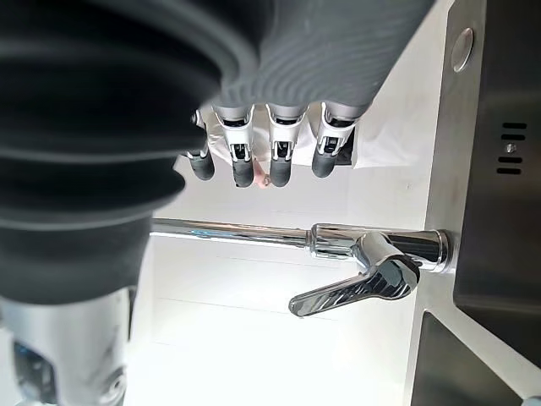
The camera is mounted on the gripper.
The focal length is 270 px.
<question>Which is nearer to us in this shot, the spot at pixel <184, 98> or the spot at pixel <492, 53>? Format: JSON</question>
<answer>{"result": "spot at pixel <184, 98>"}</answer>
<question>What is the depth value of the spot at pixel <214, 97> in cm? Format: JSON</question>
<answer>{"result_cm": 7}</answer>
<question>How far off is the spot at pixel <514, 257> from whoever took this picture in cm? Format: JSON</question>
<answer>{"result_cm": 28}</answer>
